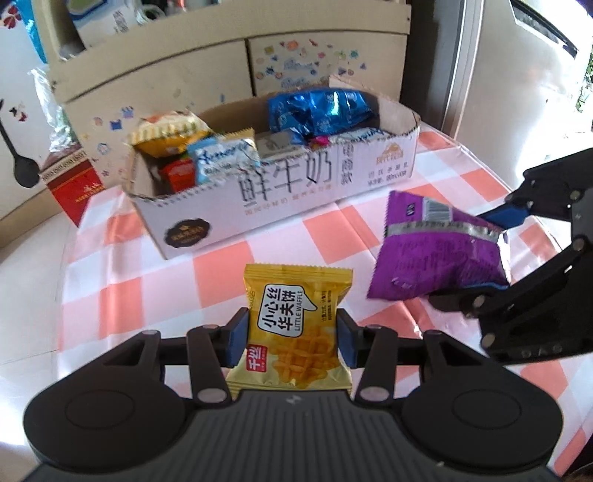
Query: Give me the depth of the spot at (x=414, y=266).
1: 67.7 cm
2: 15.6 cm
3: 32.5 cm
Result: 2
Query: Give me the depth of the spot at (x=141, y=274).
1: 13.4 cm
2: 23.7 cm
Result: 2
Query: Give me the depth of the spot at (x=105, y=323).
1: 11.5 cm
2: 20.5 cm
3: 36.6 cm
Result: 2
